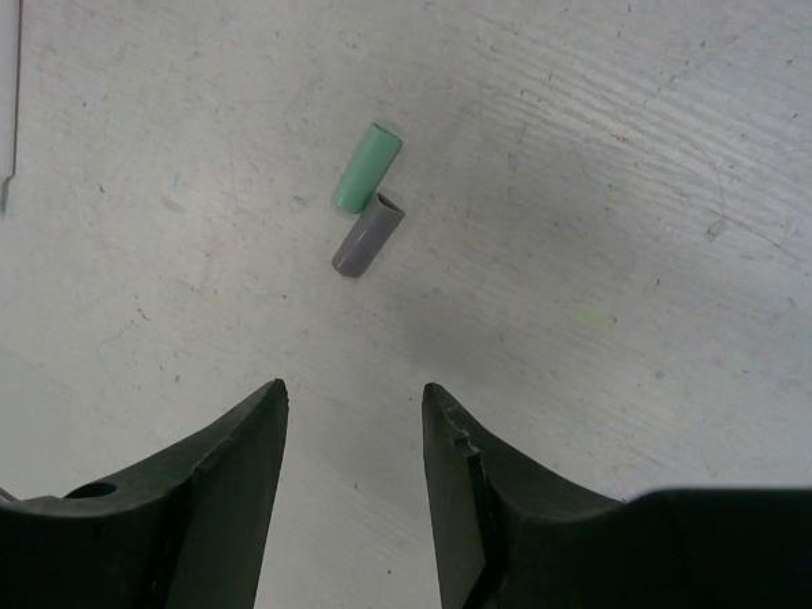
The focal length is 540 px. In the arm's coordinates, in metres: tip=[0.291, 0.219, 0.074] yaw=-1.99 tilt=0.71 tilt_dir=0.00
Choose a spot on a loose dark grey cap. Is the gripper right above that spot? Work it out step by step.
Loose dark grey cap: at (366, 234)
Spot straight below the gripper: (411, 342)
Error right in the picture ≈ -0.014 m
Error up in the picture ≈ 0.041 m
Picture right, in the arm's axes = (cos(yaw), sin(yaw)) = (cos(-1.99), sin(-1.99)) = (-0.407, -0.913)
Picture up, in the arm's axes = (-sin(yaw), cos(yaw)) = (0.913, -0.407)
Move = error right * picture right + error up * picture up = -0.014 * (-0.407, -0.913) + 0.041 * (0.913, -0.407) = (0.043, -0.004) m
Target = tip + move = (0.291, 0.219) + (0.043, -0.004) = (0.334, 0.215) m
Length of the move = sqrt(0.043^2 + (-0.004)^2) = 0.043 m
Lined up (within 0.02 m)? 0.043 >= 0.02, so no
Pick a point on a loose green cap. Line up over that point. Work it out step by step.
Loose green cap: at (366, 168)
Spot straight below the gripper: (411, 342)
Error right in the picture ≈ -0.014 m
Error up in the picture ≈ 0.063 m
Picture right, in the arm's axes = (cos(yaw), sin(yaw)) = (cos(-1.99), sin(-1.99)) = (-0.407, -0.913)
Picture up, in the arm's axes = (-sin(yaw), cos(yaw)) = (0.913, -0.407)
Move = error right * picture right + error up * picture up = -0.014 * (-0.407, -0.913) + 0.063 * (0.913, -0.407) = (0.063, -0.013) m
Target = tip + move = (0.291, 0.219) + (0.063, -0.013) = (0.354, 0.206) m
Length of the move = sqrt(0.063^2 + (-0.013)^2) = 0.064 m
Lined up before the move (within 0.02 m)? 0.064 >= 0.02, so no
